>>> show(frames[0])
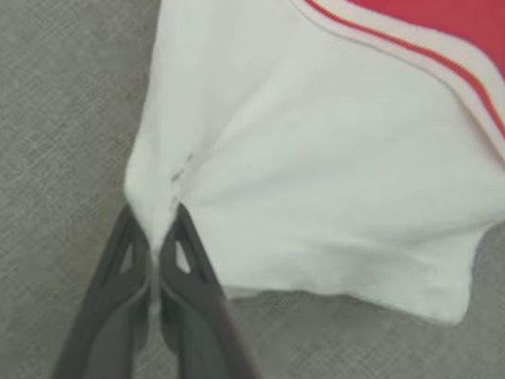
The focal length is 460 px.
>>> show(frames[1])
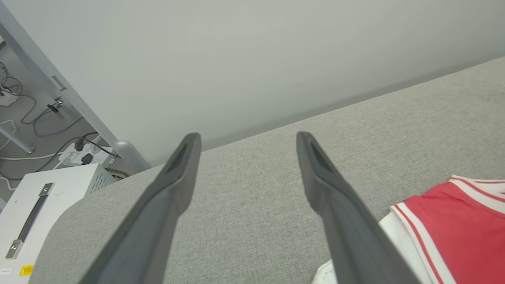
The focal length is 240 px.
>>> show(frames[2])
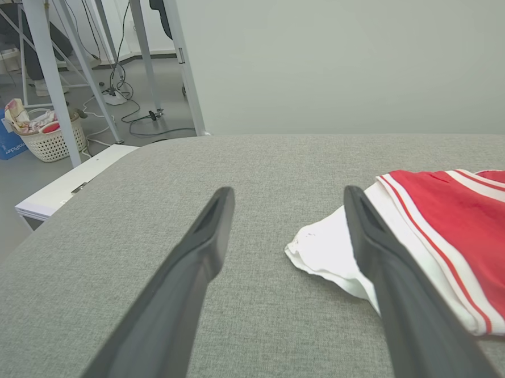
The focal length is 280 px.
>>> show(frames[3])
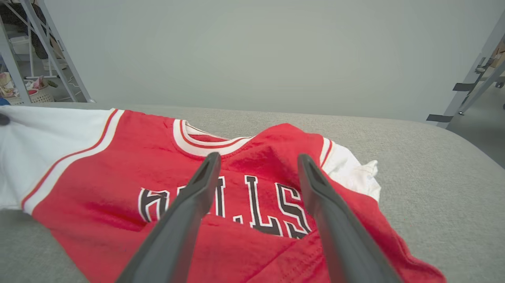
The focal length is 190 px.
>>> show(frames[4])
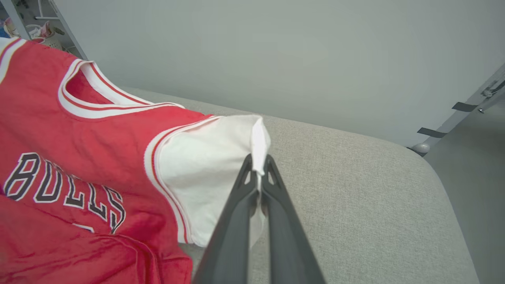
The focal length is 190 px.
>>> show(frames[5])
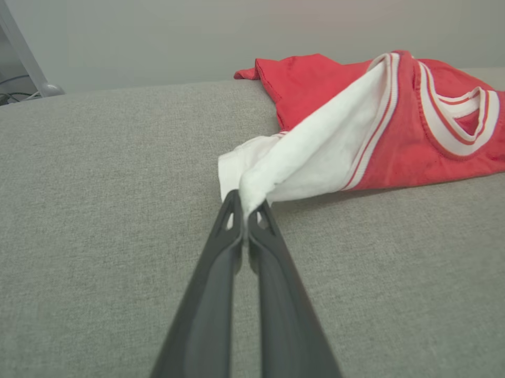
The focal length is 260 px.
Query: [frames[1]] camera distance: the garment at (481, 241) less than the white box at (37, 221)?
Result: Yes
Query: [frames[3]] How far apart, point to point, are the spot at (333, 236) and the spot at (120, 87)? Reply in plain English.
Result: Roughly 808 millimeters in a straight line.
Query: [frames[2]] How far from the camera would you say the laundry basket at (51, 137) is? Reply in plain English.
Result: I'd estimate 1206 millimeters.
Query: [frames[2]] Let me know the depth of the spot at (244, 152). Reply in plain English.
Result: The spot at (244, 152) sits about 398 millimeters away.
